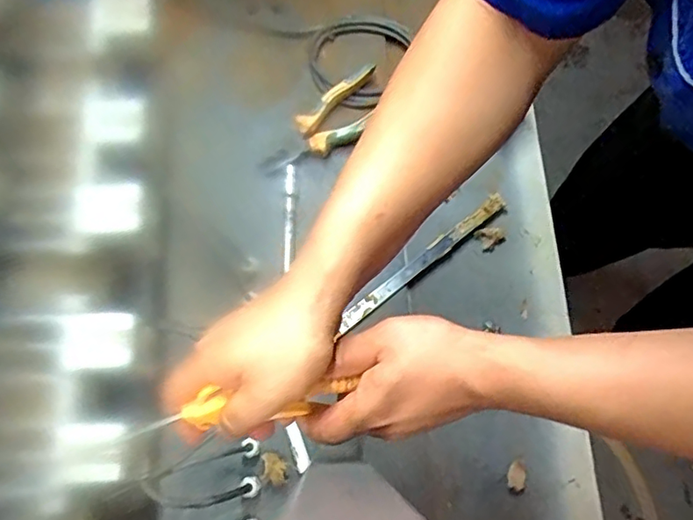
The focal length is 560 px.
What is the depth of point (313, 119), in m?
0.697
